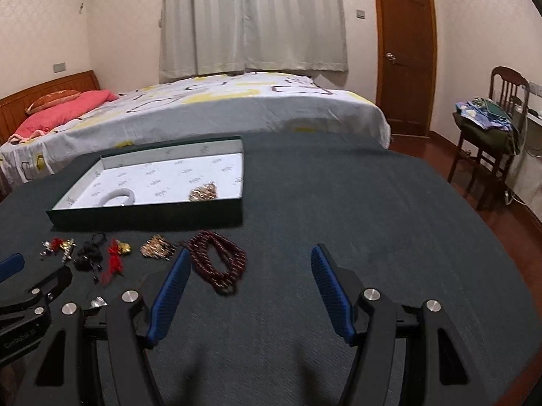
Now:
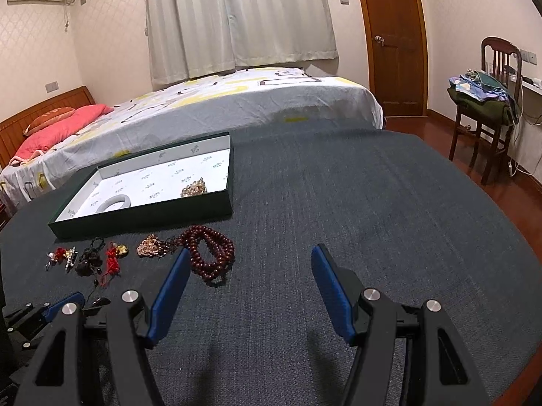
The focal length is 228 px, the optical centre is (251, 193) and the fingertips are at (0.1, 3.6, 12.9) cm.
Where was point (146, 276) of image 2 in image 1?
[152, 278]
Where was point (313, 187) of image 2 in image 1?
[324, 201]
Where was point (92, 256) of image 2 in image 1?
[92, 251]
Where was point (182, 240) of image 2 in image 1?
[191, 245]
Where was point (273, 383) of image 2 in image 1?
[282, 394]
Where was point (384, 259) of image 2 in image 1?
[390, 280]
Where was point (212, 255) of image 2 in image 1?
[223, 263]
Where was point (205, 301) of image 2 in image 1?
[214, 310]
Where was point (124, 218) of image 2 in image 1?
[128, 215]
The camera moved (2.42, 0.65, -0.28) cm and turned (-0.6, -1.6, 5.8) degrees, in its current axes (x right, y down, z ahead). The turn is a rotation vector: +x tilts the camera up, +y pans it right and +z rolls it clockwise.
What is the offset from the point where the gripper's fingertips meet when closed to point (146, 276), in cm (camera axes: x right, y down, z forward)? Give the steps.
Same point in image 1: (152, 278)
Lens distortion: too large to triangulate
Estimated depth ≈ 21.1 cm
Right of the camera ≈ -11.0 cm
Down from the camera ≈ 8.7 cm
Offset = (right, down, depth) - fingertips = (-11.0, 8.7, 21.1) - (0.1, 3.6, 12.9) = (-11.1, 5.1, 8.2) cm
Between the fingers? no
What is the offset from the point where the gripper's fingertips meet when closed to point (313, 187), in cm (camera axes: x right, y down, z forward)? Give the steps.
Same point in image 1: (324, 201)
Lens distortion: too large to triangulate
Estimated depth ≈ 29.0 cm
Right of the camera ≈ 8.0 cm
Down from the camera ≈ -0.9 cm
Offset = (right, down, depth) - fingertips = (8.0, -0.9, 29.0) - (0.1, 3.6, 12.9) = (7.9, -4.5, 16.1) cm
Between the fingers? no
